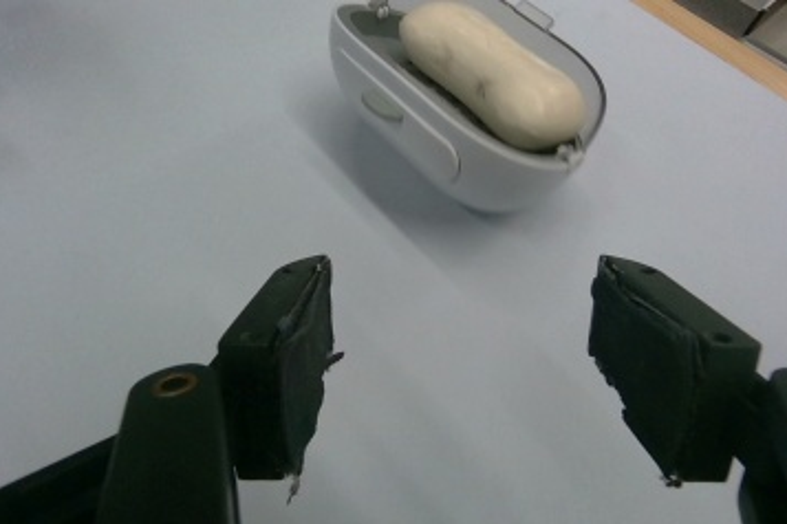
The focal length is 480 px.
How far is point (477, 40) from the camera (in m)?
0.20
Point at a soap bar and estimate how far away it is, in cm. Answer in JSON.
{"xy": [521, 95], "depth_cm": 18.5}
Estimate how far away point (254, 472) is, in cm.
7.2
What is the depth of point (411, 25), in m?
0.20
